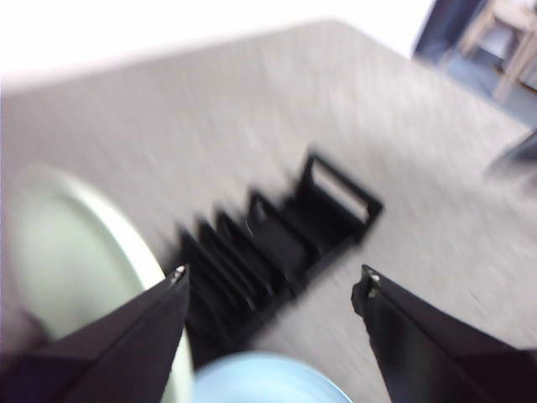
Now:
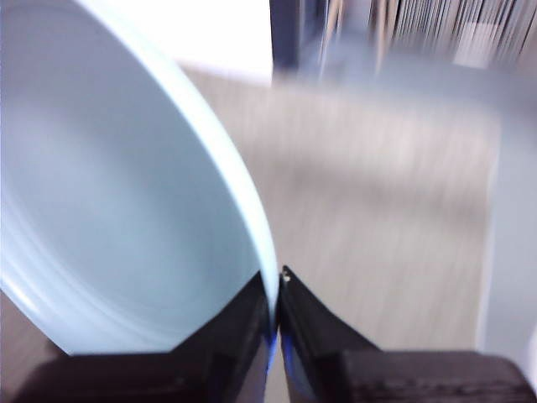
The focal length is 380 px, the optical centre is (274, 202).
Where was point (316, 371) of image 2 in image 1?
on the gripper
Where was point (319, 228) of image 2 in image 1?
[457, 205]
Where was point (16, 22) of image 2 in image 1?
out of view
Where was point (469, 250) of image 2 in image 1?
out of view
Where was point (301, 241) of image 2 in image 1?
[439, 208]
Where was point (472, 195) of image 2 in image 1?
out of view
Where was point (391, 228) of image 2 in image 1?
[524, 230]
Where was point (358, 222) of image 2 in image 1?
[495, 214]
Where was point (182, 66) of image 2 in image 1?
[354, 24]
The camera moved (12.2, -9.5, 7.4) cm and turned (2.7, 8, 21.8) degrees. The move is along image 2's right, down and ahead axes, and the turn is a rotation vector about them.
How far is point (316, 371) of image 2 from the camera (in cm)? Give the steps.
Same point in image 1: it moves with the camera, so can't triangulate
Depth by eye: about 7.0 cm
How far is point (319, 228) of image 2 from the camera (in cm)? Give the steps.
Same point in image 1: (457, 205)
Lens distortion: small
With the camera's turn undone = (457, 205) rotated by (-2.7, -8, -21.8) degrees = (388, 167)
Shift in x = 388 - 319 = 69 px
Pixels from centre = 388 - 274 = 114 px
Depth = (focal length * move right - pixels from centre * move ahead) / shift = (380 * 12.2 - 114 * 7.4) / 69 = (4636 - 843.6) / 69 = 3792.4 / 69 = 55.0 cm
